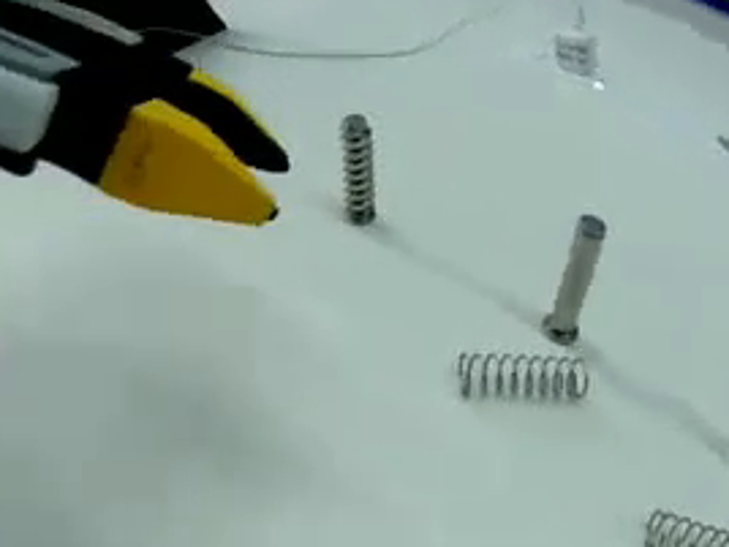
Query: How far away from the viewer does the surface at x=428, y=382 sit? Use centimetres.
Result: Somewhere near 22.3 centimetres.
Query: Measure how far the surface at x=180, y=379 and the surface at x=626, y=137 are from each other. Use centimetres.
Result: 38.0 centimetres or so.
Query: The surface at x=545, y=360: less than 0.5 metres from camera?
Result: Yes
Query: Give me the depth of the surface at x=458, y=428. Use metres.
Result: Its depth is about 0.206 metres.
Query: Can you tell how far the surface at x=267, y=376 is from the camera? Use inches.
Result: Approximately 8.7 inches.
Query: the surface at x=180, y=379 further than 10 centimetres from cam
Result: Yes
